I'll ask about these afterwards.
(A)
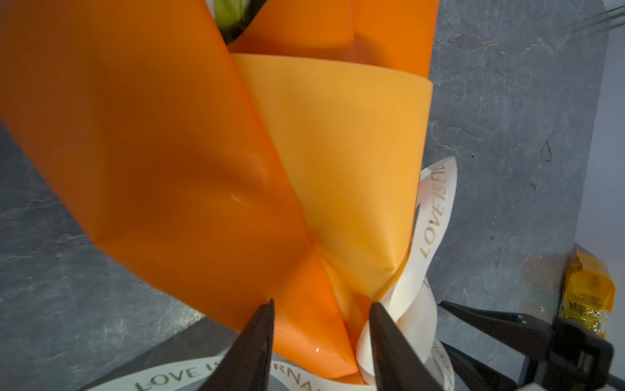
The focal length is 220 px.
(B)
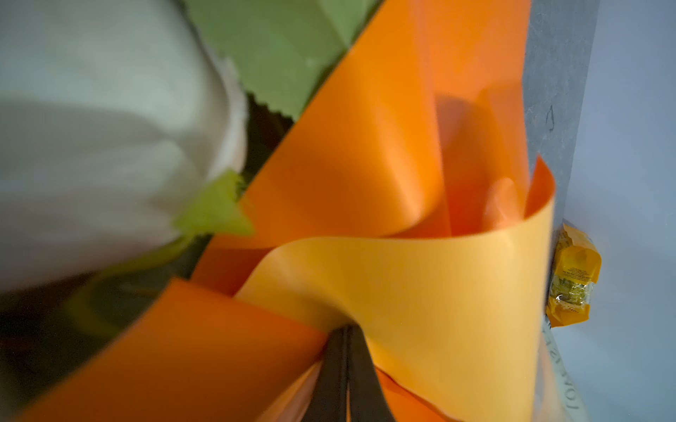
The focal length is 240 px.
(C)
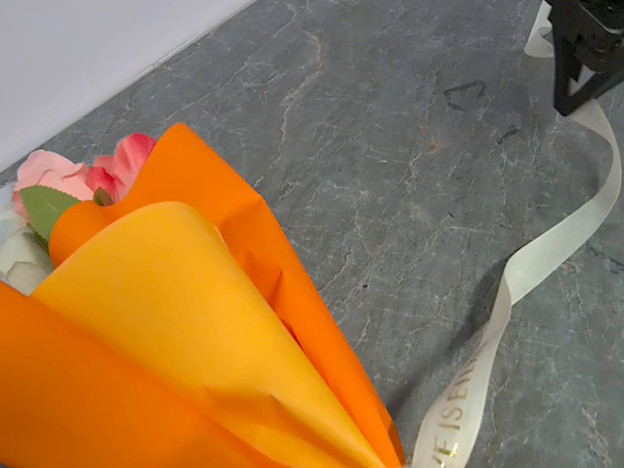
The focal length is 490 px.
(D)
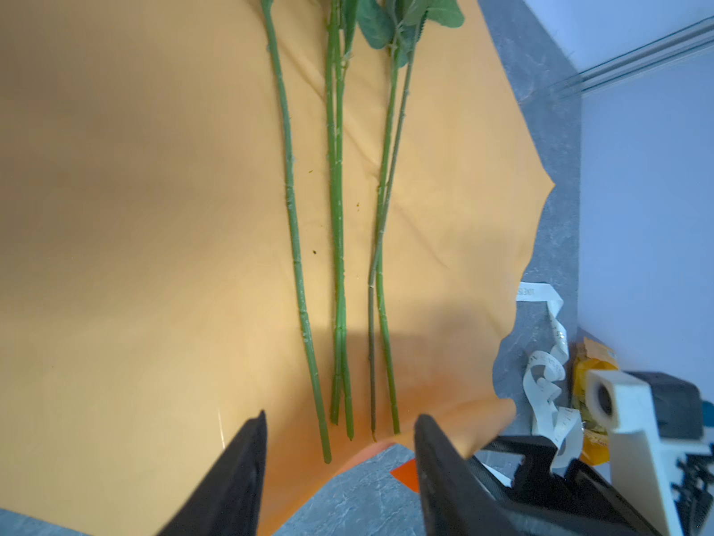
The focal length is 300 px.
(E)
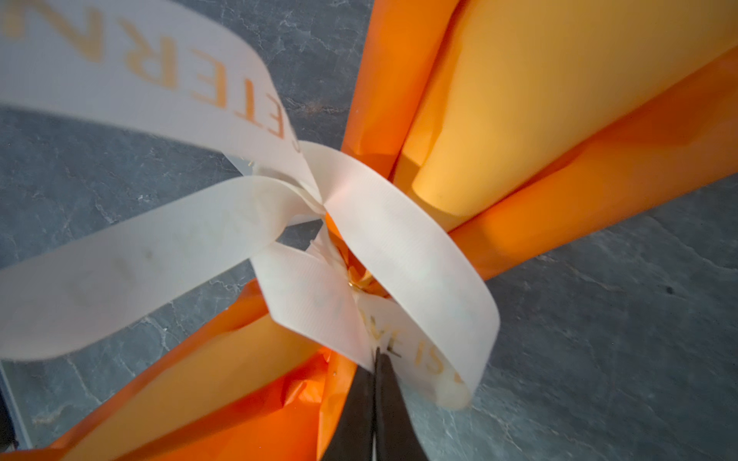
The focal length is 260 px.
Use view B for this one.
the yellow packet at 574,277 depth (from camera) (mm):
474
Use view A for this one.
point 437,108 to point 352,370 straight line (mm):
228
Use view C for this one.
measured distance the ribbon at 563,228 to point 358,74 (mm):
244
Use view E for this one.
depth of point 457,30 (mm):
89
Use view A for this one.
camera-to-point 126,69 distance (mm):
75
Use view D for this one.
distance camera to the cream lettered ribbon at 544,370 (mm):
461
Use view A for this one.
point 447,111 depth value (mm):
235
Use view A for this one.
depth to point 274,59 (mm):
87
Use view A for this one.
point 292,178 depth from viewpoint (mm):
104
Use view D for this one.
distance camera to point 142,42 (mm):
155
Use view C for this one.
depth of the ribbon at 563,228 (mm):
338
